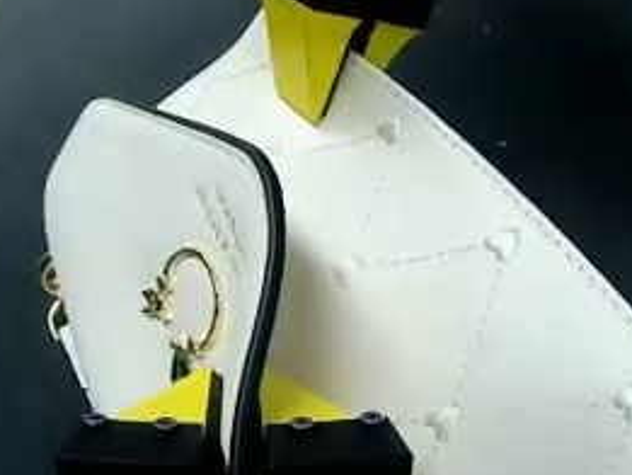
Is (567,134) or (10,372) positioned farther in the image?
(10,372)

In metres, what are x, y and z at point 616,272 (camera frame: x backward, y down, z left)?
(-0.144, 0.013, -0.097)

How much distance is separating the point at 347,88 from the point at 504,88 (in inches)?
3.07

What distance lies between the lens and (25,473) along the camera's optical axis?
0.559 feet

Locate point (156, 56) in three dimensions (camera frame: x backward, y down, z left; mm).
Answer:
(-269, -103, 89)

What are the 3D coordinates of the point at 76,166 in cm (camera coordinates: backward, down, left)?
(-16.8, -2.5, 8.5)

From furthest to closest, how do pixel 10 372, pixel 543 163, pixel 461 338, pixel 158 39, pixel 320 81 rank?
pixel 158 39
pixel 10 372
pixel 543 163
pixel 320 81
pixel 461 338

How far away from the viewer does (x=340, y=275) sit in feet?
0.45

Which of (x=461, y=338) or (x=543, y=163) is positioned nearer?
(x=461, y=338)

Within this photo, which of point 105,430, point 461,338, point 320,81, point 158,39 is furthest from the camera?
point 158,39

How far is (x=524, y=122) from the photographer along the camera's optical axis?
0.587 ft

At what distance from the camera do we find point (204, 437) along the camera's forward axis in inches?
3.53

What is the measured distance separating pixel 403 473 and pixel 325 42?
11.1 cm

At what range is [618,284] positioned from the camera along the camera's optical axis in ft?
0.47

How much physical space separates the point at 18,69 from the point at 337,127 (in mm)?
307

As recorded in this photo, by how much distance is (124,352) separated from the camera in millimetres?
135

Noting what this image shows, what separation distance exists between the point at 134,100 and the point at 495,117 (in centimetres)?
18.3

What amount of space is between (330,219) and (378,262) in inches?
0.77

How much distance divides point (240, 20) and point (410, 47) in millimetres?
101

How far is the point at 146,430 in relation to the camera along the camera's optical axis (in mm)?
87

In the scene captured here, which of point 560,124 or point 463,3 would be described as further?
point 463,3

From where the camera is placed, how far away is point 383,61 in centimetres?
15.8

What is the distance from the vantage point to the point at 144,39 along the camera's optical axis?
281mm
